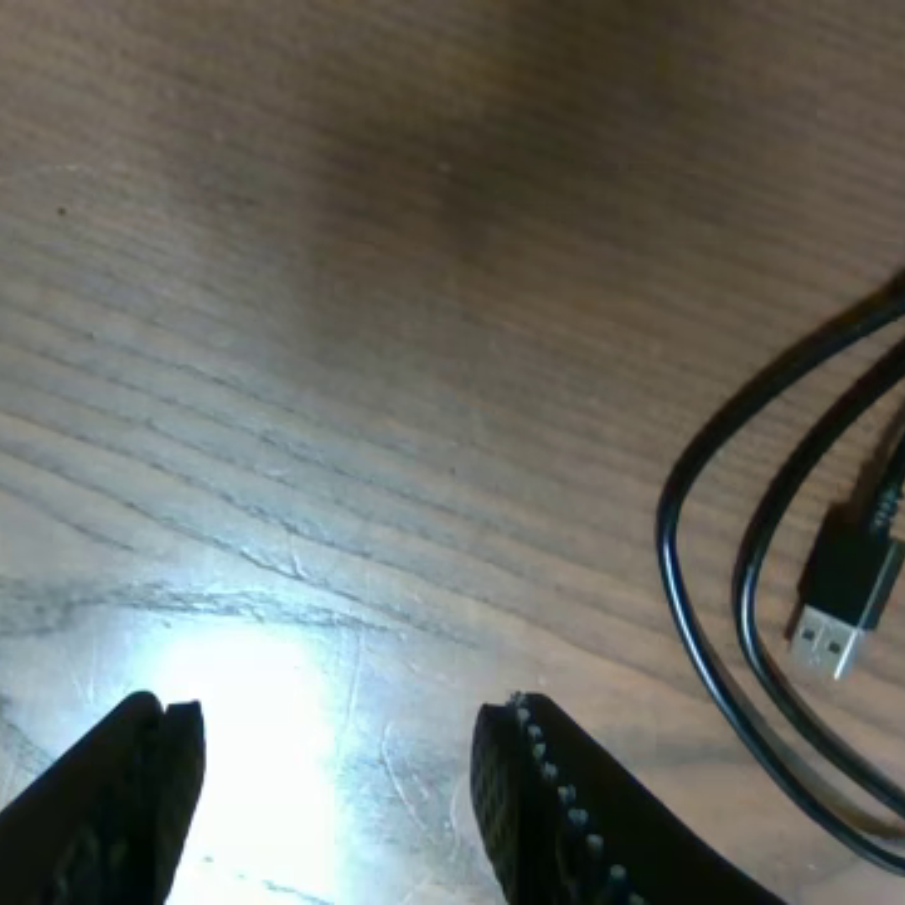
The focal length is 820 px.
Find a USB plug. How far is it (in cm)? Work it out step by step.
Location: (850, 574)
Edges: (809, 668), (869, 529)
Apparent size = sqrt((869 - 809)^2 + (668 - 529)^2) = 151 px
Physical size ≈ 3.6 cm
Depth = focal length * physical size / apparent size = 820 * 3.6 / 151 = 19.5 cm
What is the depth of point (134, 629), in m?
0.185
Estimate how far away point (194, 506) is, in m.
0.179
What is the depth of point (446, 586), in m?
0.184
